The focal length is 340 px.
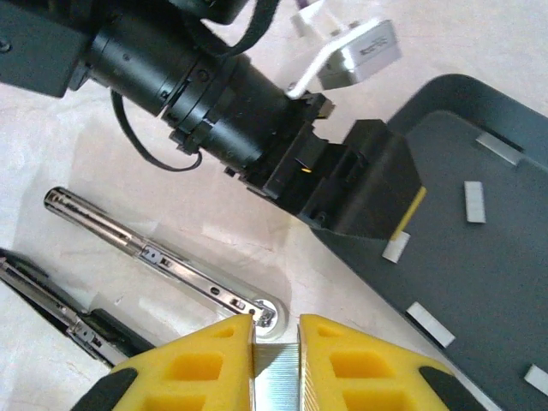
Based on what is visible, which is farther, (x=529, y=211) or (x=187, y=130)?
(x=529, y=211)

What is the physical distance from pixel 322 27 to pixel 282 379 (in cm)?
18.9

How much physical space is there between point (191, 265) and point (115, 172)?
0.17 m

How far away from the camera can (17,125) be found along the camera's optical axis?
0.45 metres

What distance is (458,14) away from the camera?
0.35 meters

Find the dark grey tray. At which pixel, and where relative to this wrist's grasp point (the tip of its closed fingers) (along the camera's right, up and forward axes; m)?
(488, 282), offset (0.167, -0.024, 0.164)

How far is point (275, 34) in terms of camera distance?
1.296 ft

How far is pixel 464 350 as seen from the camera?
24.7 cm

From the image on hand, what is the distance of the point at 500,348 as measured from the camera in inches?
9.52

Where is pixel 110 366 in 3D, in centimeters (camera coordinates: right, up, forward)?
(-13.4, -13.4, 28.0)

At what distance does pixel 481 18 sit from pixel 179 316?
0.42m

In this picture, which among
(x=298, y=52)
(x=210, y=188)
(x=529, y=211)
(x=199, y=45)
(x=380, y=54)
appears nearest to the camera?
(x=199, y=45)

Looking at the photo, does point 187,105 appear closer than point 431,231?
Yes

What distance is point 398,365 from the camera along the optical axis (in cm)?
6.3

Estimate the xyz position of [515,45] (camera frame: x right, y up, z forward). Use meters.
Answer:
(0.235, 0.154, 0.320)

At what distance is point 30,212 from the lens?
1.287ft

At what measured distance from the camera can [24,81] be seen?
0.13 metres

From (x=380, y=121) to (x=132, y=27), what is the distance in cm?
12.3
